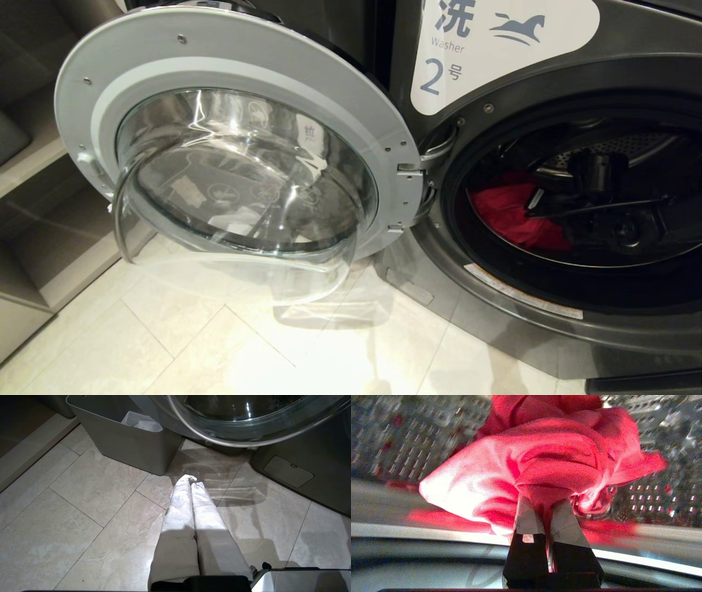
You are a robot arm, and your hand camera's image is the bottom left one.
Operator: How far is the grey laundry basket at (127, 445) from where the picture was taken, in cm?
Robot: About 71.1 centimeters.
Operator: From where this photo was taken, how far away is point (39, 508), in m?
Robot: About 0.790 meters.
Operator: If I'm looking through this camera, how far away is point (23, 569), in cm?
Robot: About 69.8 centimeters.
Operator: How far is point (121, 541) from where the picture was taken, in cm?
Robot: About 74.3 centimeters.
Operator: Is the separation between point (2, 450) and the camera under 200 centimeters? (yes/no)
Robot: Yes.
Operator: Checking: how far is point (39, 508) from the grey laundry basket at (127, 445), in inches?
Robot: About 18.8 inches.
